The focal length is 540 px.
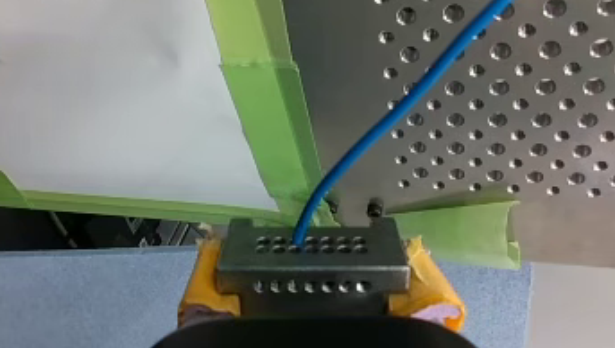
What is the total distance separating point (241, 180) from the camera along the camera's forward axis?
1.201 feet

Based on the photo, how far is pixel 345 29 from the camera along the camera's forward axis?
258mm

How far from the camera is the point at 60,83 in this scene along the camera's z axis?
1.138ft

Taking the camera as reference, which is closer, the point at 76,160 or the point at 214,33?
the point at 214,33

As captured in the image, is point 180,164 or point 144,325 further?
point 144,325

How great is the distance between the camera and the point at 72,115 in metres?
0.37

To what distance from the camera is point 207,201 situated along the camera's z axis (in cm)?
39.9

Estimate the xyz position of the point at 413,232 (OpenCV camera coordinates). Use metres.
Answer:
(0.068, 0.038, 0.349)

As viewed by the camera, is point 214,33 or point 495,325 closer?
point 214,33

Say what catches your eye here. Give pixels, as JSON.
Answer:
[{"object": "blue cable", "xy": [420, 88]}]

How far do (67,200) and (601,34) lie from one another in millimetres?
403

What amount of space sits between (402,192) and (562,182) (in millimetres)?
88

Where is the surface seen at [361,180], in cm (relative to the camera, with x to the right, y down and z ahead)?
(3.3, 0.4, 33.4)

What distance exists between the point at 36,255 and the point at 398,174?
300 millimetres

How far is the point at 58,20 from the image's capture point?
30.7 cm

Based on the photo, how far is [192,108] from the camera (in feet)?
1.07

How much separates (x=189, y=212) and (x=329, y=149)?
5.89 inches

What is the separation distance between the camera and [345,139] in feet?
1.02
